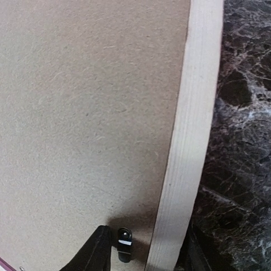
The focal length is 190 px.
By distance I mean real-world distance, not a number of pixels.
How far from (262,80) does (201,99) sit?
0.036 metres

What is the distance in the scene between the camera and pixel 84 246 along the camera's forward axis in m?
0.071

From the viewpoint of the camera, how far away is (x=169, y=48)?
0.263ft

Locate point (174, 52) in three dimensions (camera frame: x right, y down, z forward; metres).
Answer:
(0.017, -0.037, 0.080)

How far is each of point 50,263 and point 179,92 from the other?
15.2 cm

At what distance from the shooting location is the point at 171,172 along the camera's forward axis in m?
0.081

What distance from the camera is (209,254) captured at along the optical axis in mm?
62

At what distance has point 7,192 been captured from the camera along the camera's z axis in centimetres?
12.4

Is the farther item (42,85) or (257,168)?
(42,85)

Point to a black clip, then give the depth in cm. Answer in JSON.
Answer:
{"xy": [124, 244], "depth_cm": 9.5}

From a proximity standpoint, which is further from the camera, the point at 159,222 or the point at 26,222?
the point at 26,222

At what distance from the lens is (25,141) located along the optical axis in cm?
11.2

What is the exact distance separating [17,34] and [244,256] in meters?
0.208

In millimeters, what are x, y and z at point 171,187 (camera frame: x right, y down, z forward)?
(15, 23, 81)

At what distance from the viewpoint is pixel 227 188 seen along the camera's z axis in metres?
0.086

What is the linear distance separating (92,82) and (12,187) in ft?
0.327

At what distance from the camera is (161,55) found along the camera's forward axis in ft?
0.268
